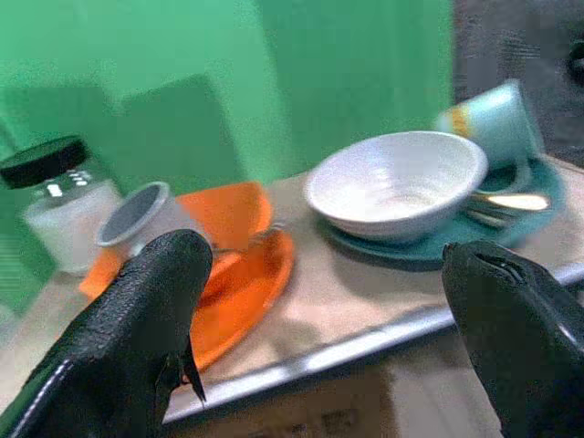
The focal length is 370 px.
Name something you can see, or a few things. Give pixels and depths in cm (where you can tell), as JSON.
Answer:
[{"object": "metal spoon", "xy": [507, 203], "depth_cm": 32.2}, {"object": "orange bowl", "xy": [224, 212]}]

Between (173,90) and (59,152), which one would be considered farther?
(173,90)

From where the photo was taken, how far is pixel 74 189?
1.367 ft

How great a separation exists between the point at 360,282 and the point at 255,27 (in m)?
0.323

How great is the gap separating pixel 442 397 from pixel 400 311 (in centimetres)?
68.8

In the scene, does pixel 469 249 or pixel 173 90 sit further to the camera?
pixel 173 90

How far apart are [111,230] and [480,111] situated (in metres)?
0.360

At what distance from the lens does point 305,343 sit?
0.957 feet

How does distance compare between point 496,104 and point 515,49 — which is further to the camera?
point 515,49

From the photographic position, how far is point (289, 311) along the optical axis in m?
0.322

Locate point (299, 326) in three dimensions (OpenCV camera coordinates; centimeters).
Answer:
(0.5, 8.8, 30.6)

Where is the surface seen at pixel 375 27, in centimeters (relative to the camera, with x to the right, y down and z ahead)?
(10.2, -23.9, 46.3)

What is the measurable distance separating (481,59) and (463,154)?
46.7 cm

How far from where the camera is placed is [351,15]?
0.452 metres

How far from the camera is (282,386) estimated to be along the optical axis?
0.272 metres

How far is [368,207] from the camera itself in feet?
1.236

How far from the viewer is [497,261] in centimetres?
8.0

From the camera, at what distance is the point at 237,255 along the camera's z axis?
1.024 feet
